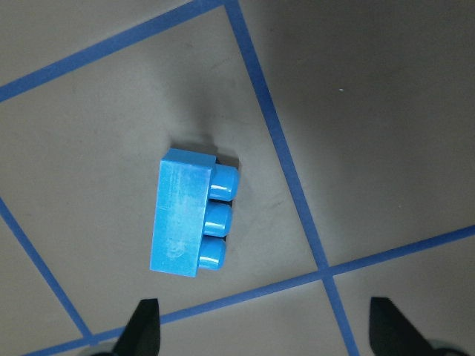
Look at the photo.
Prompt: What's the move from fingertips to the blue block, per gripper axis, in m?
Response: 0.044 meters to the left, 0.019 meters up and 0.072 meters forward, relative to the hand.

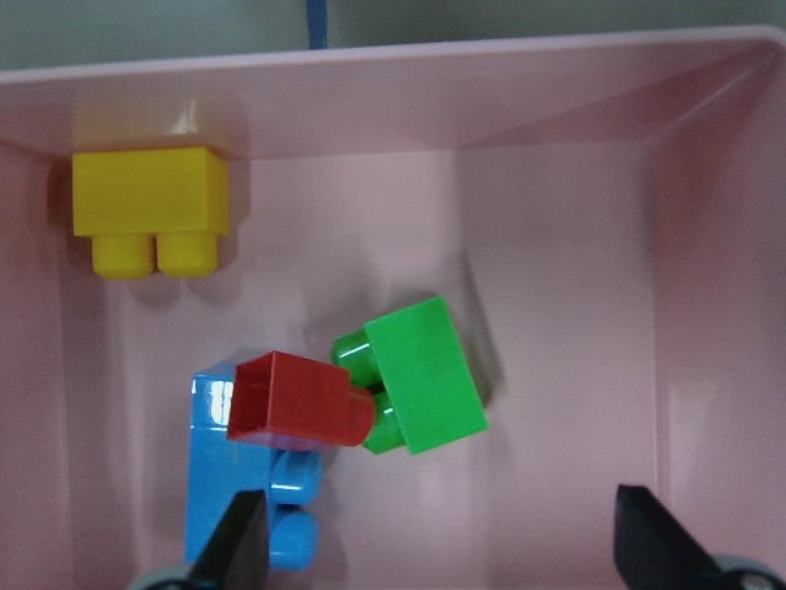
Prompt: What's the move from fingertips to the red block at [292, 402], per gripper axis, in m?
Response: 0.050 meters to the left, 0.015 meters up and 0.051 meters forward, relative to the hand.

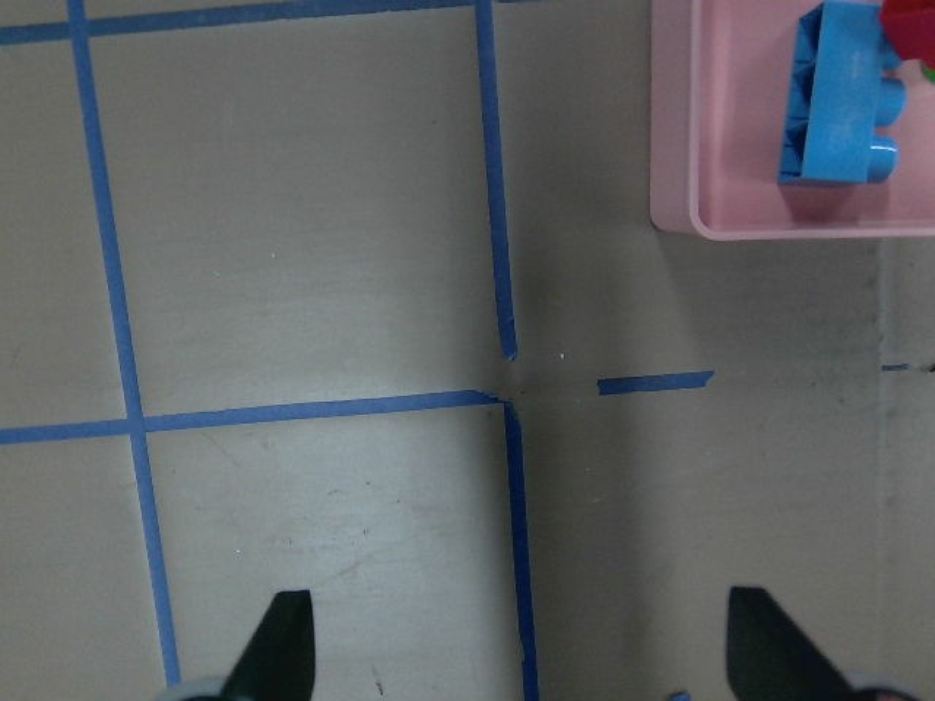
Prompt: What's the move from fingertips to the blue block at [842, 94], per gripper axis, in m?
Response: 0.196 meters to the right, 0.179 meters up and 0.236 meters forward, relative to the hand.

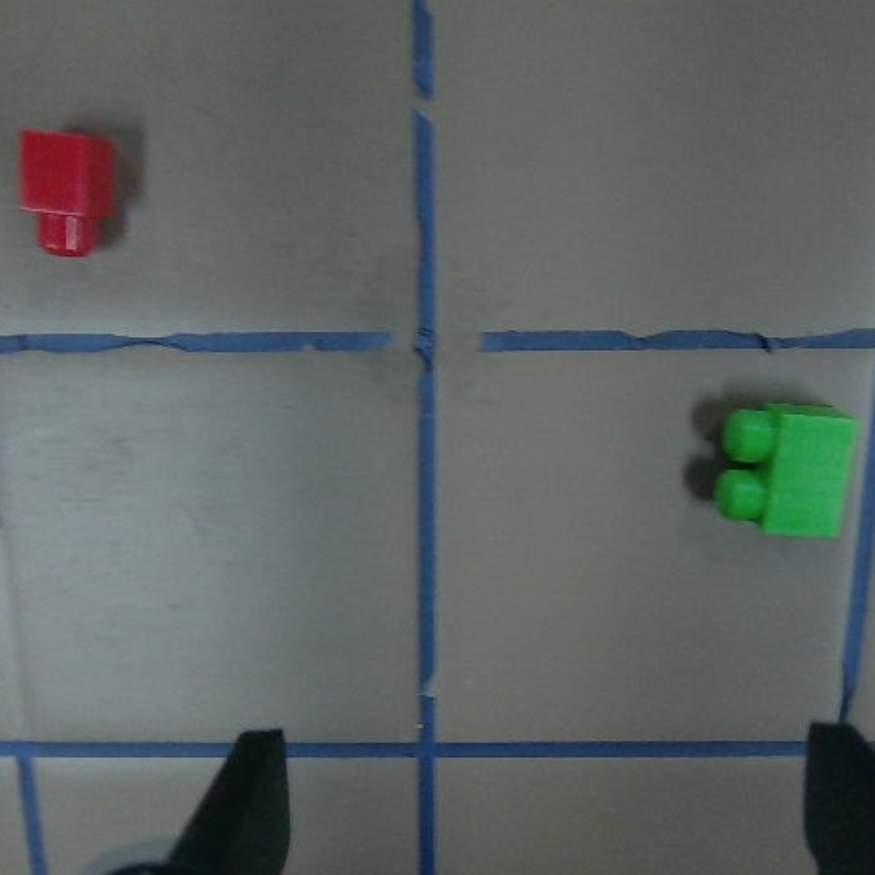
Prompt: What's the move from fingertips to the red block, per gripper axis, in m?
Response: 0.207 meters to the left, 0.163 meters up and 0.253 meters forward, relative to the hand.

